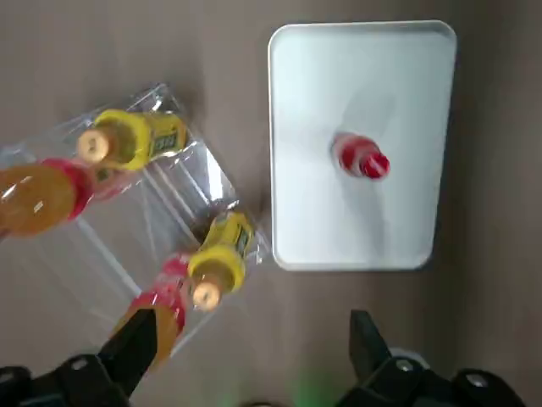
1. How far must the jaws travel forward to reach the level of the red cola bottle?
8.7 inches.
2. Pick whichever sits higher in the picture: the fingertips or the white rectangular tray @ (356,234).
In the picture, the white rectangular tray @ (356,234) appears higher than the fingertips.
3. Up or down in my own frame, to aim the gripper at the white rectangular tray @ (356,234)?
Go down.
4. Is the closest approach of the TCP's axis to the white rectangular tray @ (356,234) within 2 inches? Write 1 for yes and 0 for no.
0
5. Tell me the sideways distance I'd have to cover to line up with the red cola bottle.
My estimate is 4.1 inches right.
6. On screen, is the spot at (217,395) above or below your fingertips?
In the photo, the spot at (217,395) is below the fingertips.
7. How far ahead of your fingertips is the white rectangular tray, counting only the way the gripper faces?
15.9 inches or so.
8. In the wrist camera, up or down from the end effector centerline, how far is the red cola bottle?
Move 3.1 inches up.
